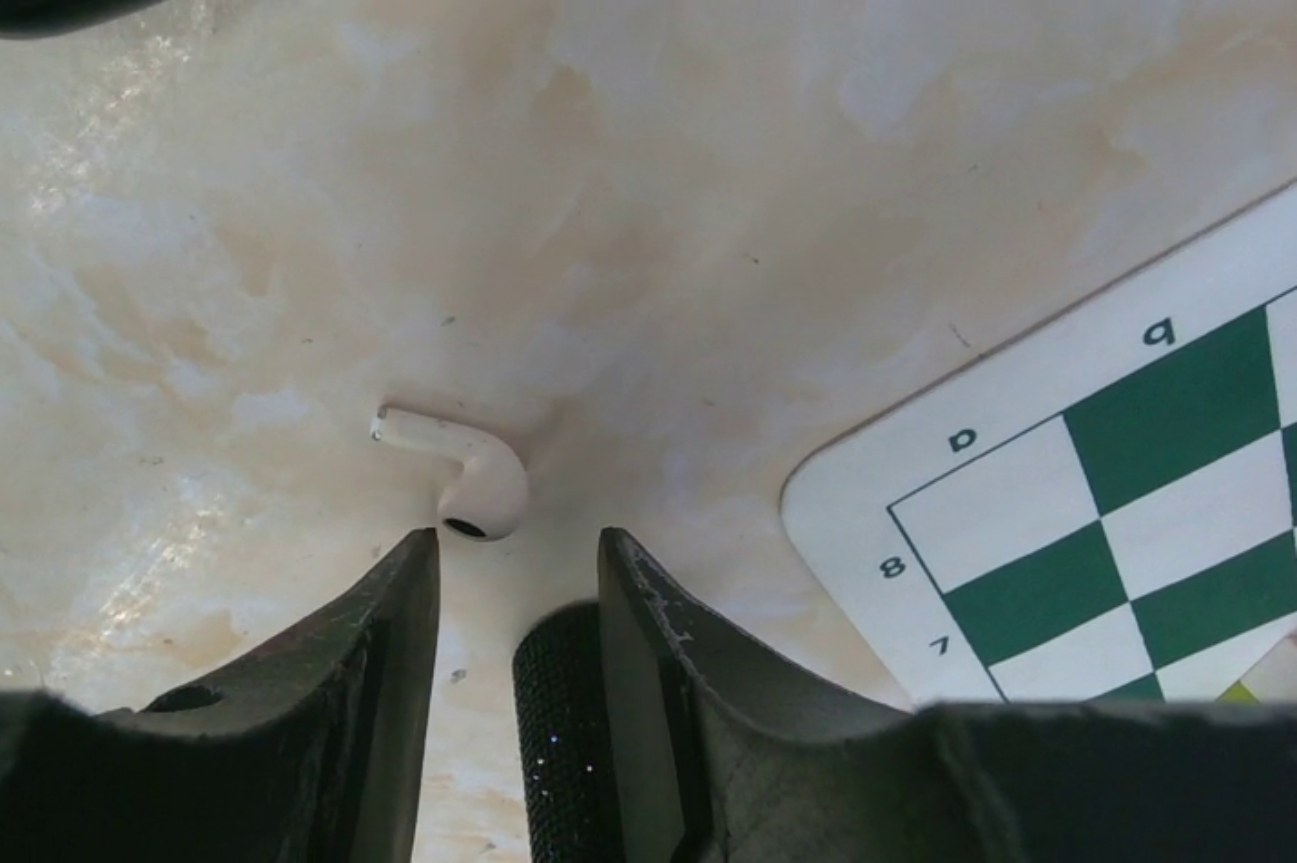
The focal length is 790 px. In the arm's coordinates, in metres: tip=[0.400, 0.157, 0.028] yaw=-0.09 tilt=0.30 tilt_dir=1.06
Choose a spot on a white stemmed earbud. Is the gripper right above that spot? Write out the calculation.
White stemmed earbud: at (483, 504)
Where the gripper would land: (514, 519)
Gap right in the image ≈ -0.005 m
Gap up in the image ≈ 0.004 m
Image right, in the arm's axes = (cos(yaw), sin(yaw)) = (cos(-0.09), sin(-0.09)) = (0.996, -0.090)
Image up, in the arm's axes = (-sin(yaw), cos(yaw)) = (0.090, 0.996)
Move = gap right * image right + gap up * image up = -0.005 * (0.996, -0.090) + 0.004 * (0.090, 0.996) = (-0.005, 0.004) m
New position = tip + move = (0.400, 0.157) + (-0.005, 0.004) = (0.395, 0.161) m
Length of the move = sqrt((-0.005)^2 + 0.004^2) = 0.006 m
Lined up (within 0.02 m)? 0.006 < 0.02, so yes
